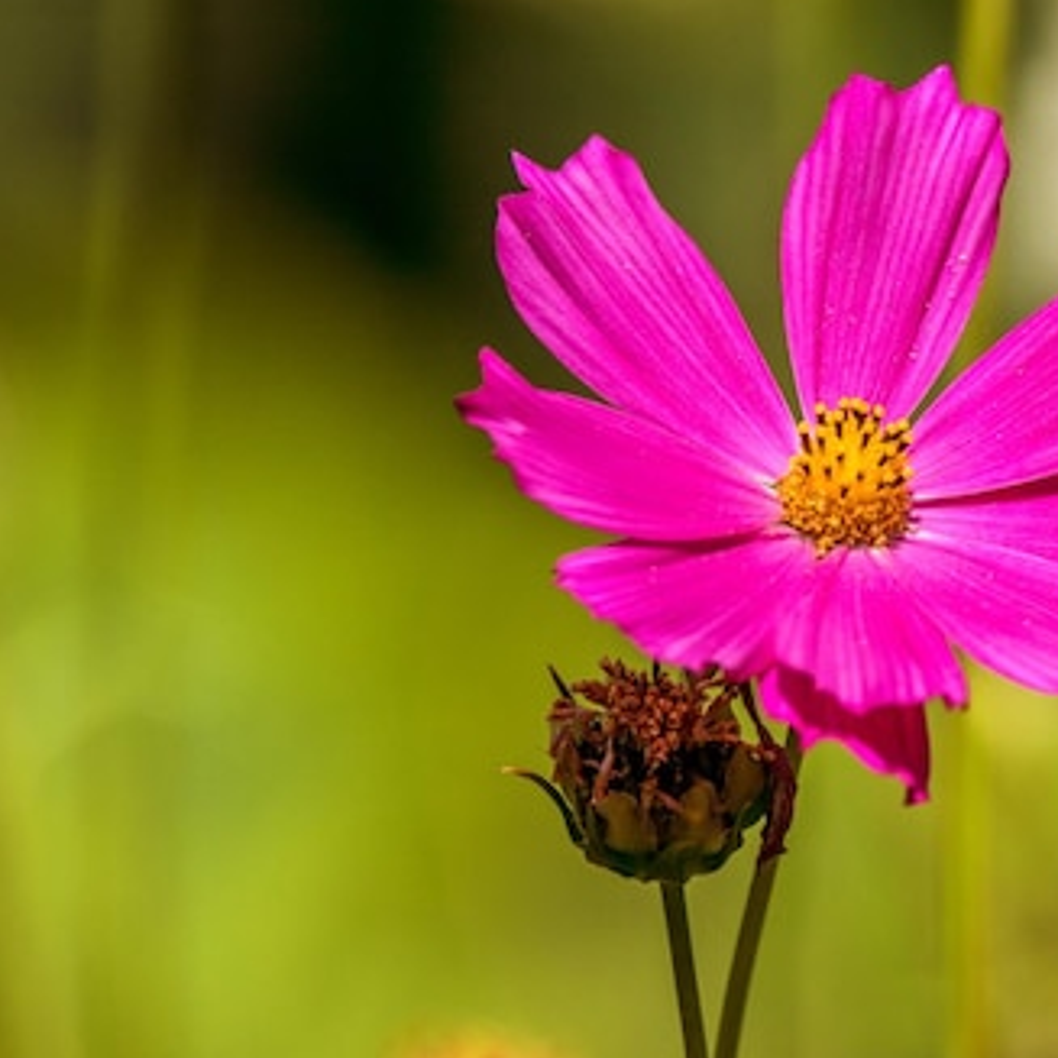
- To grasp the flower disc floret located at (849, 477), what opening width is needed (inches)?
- roughly 0.5 inches
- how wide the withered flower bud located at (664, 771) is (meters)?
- 0.021 meters or so.
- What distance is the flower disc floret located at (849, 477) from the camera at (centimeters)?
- I'd say 36.1 centimeters.
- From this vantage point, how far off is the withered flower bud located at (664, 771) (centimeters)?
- Close to 34.3 centimeters.
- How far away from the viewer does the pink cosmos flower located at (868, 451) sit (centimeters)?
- Looks like 36.5 centimeters.
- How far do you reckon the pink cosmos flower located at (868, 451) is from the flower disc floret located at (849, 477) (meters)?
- Estimated: 0.005 meters.
